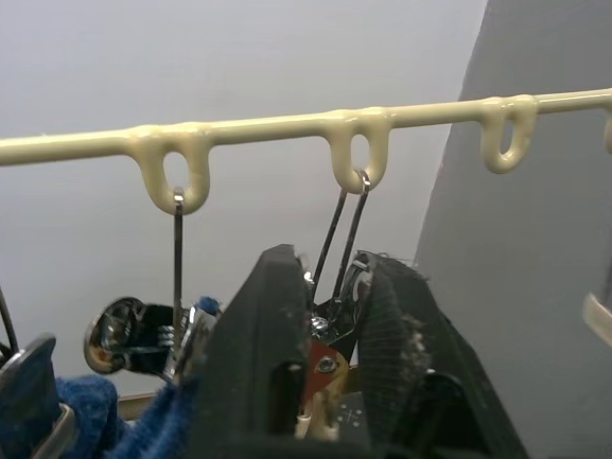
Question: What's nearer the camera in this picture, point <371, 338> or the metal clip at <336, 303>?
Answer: Point <371, 338>

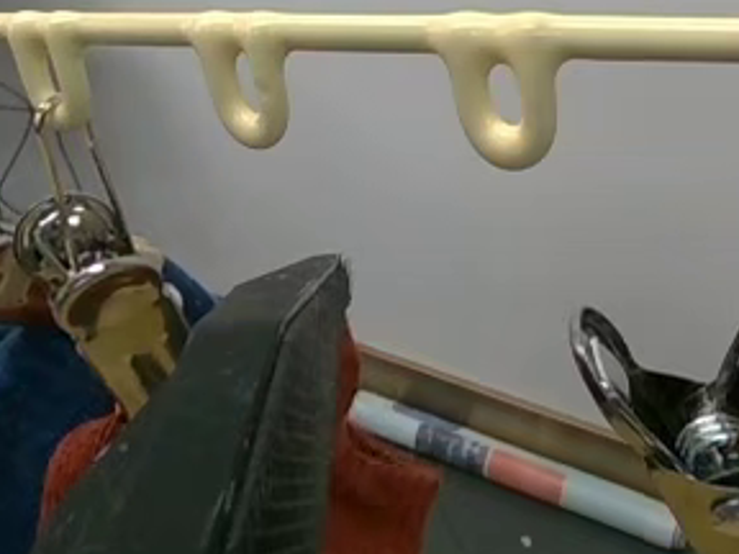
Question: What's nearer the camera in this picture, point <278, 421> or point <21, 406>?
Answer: Point <278, 421>

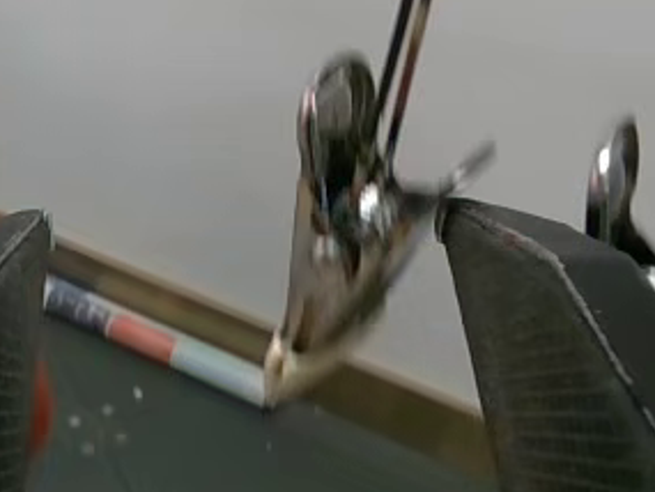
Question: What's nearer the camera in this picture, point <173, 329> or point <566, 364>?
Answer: Point <566, 364>

